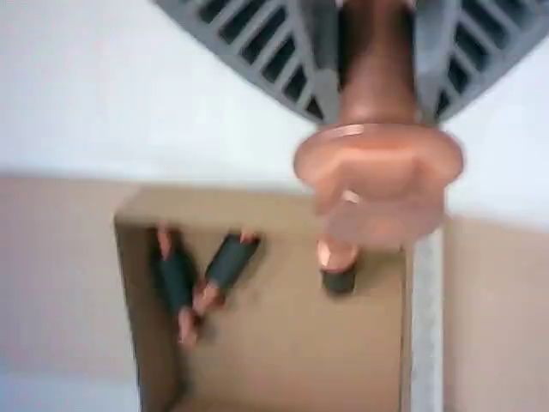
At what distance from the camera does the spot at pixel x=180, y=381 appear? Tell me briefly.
From where the picture was taken, the spot at pixel x=180, y=381 is about 338 millimeters away.
